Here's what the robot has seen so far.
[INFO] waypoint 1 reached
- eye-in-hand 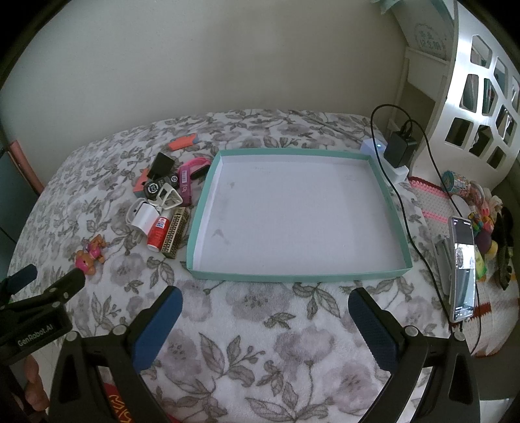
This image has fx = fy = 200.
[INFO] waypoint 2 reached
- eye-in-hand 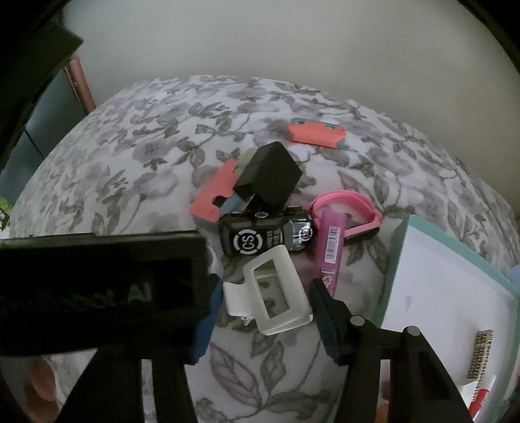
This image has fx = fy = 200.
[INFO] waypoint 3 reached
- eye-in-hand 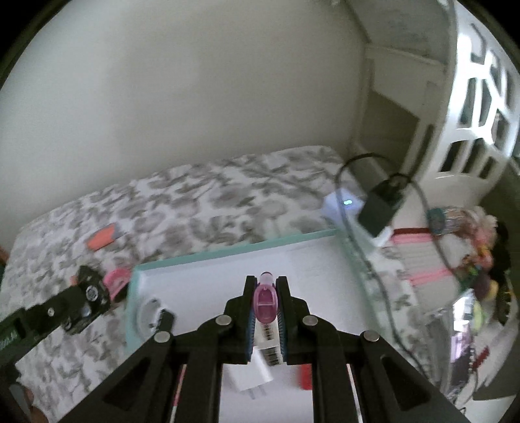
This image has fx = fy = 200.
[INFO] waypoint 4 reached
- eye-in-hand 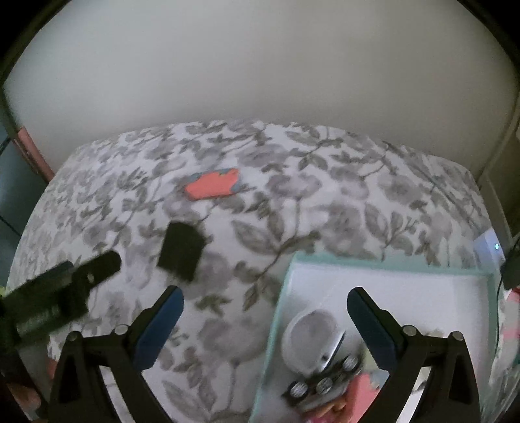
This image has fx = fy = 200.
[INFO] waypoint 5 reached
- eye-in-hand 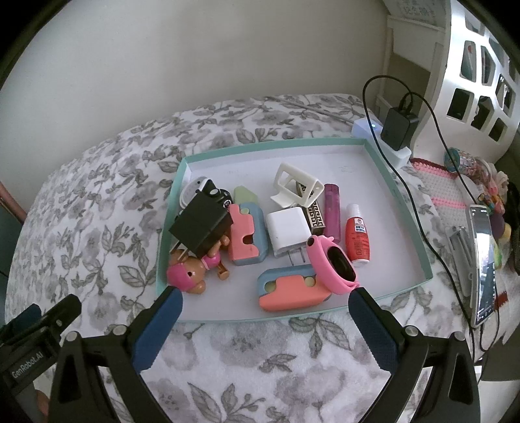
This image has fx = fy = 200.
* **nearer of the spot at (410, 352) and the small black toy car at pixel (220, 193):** the spot at (410, 352)
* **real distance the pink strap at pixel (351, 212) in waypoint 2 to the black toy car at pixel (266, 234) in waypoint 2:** 3.7 inches
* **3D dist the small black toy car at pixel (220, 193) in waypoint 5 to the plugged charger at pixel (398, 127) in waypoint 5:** 11.1 inches
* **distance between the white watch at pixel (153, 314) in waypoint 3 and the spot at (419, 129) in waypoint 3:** 19.0 inches
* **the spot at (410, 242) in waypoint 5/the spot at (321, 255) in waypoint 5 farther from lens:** the spot at (410, 242) in waypoint 5
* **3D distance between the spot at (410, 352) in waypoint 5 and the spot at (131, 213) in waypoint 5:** 14.2 inches
